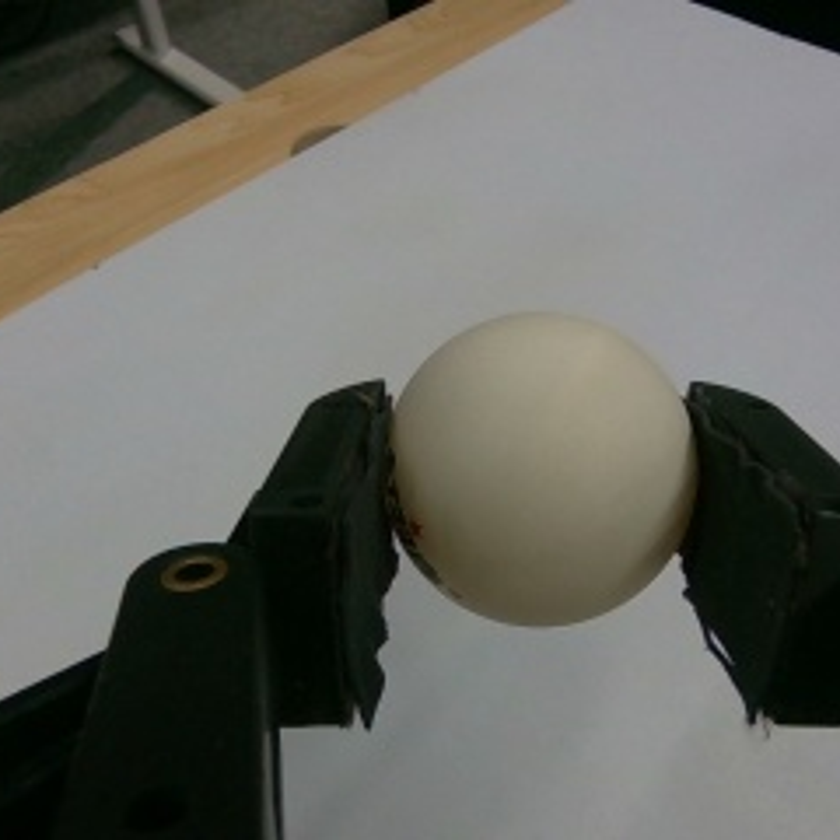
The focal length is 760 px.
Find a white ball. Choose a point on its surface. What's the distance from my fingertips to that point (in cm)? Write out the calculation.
Where the fingertips would meet: at (534, 464), depth: about 11.2 cm
White ball: at (544, 449), depth: about 8.8 cm
Ahead = object depth - fingertip depth = 8.8 - 11.2 = -2.4 cm
Right of the fingertips: about -0.1 cm
Down from the fingertips: about -0.3 cm
Straight-line distance = sqrt(ahead^2 + right^2 + down^2) = sqrt((-2.4)^2 + (-0.1)^2 + (-0.3)^2) = 2.4 cm
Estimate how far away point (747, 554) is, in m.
0.083
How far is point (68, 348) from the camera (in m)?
0.296
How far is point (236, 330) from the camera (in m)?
0.303
